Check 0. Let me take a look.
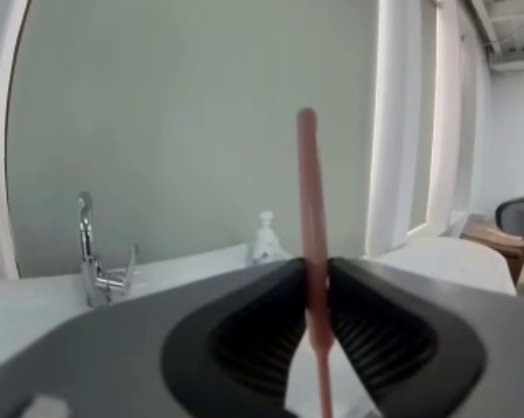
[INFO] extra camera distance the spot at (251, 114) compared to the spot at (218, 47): 0.133m
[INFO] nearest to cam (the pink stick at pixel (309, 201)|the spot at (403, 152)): the pink stick at pixel (309, 201)
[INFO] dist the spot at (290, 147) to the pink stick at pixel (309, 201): 0.842m
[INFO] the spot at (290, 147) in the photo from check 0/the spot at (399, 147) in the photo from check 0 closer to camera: the spot at (290, 147) in the photo from check 0
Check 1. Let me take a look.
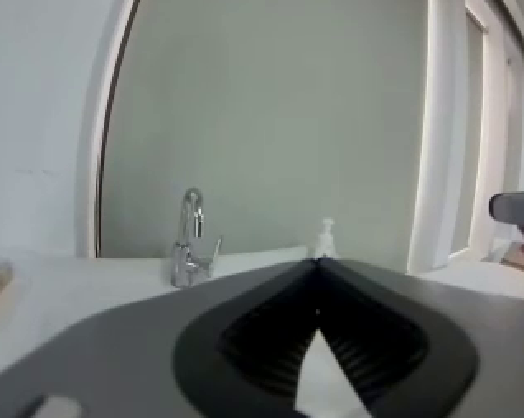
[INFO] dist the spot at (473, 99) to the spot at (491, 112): 0.308m
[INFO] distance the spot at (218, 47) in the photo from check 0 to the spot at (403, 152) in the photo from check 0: 1.049m
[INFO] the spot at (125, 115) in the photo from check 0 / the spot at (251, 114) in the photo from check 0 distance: 0.389m
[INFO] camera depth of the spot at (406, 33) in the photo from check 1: 0.963m
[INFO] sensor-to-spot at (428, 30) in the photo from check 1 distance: 1.035m
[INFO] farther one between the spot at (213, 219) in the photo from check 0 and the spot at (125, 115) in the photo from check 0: the spot at (213, 219) in the photo from check 0
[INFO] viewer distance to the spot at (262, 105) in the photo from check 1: 0.789m
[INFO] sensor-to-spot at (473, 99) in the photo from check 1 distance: 1.386m
